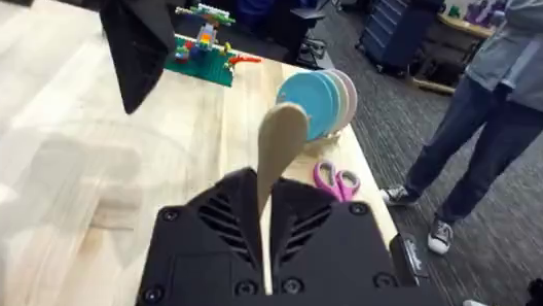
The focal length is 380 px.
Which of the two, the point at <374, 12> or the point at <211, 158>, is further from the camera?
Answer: point at <374, 12>
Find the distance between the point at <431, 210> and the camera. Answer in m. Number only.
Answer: 2.09
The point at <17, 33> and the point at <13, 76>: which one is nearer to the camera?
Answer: point at <13, 76>
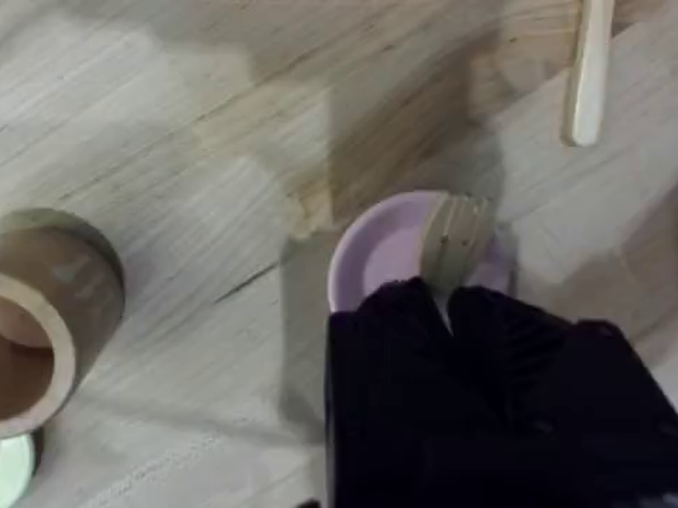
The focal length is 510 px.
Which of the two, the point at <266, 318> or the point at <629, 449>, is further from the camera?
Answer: point at <266, 318>
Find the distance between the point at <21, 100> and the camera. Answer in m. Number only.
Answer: 0.19
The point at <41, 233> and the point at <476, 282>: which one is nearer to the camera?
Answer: point at <41, 233>
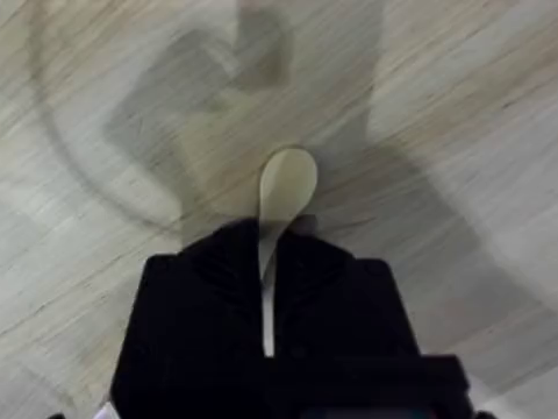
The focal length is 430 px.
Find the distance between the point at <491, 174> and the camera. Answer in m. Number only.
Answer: 0.20
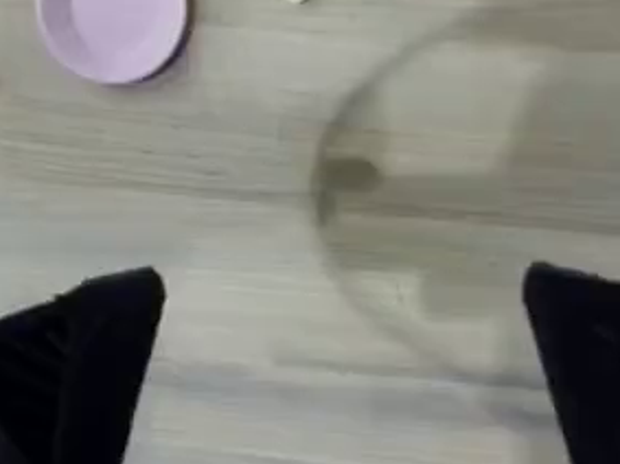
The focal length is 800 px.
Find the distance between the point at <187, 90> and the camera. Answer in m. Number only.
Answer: 0.43
